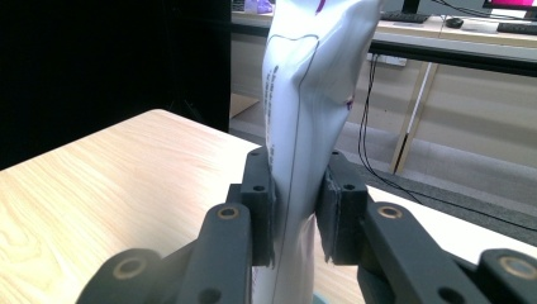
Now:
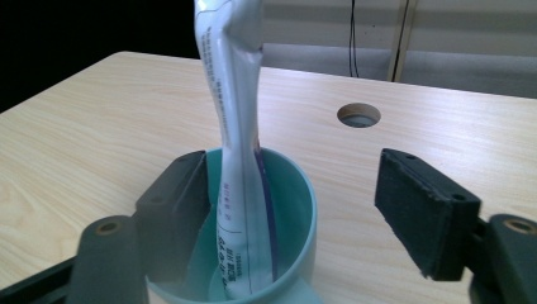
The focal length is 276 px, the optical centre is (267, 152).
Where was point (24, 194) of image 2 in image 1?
[53, 252]
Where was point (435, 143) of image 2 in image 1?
hidden
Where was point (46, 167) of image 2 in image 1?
[77, 225]
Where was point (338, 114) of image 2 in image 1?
hidden
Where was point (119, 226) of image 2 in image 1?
on the gripper
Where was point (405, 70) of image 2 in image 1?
[411, 153]
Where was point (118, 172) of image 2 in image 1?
[145, 247]
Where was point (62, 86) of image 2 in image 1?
[101, 136]
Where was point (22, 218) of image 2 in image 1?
[48, 281]
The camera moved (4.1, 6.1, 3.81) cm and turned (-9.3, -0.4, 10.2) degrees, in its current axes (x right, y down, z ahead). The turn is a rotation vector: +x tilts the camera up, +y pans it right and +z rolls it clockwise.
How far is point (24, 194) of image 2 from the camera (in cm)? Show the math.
Match in image 1: (53, 252)
Lens distortion: small
Without the rotation = (53, 252) rotated by (9.3, 0.4, -10.2) degrees = (83, 237)
Parallax in x = 83 − 24 = 59 px
Pixels from centre = 83 − 267 = -184 px
Depth = (focal length × move right − pixels from centre × move ahead) / parallax = (276 × 4.1 − (-184) × 3.81) / 59 = (1131.6 − (-701.04)) / 59 = 1832.64 / 59 = 31.1 cm
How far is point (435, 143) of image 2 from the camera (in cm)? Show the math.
Match in image 1: hidden, so can't triangulate
Depth ≈ 27.9 cm
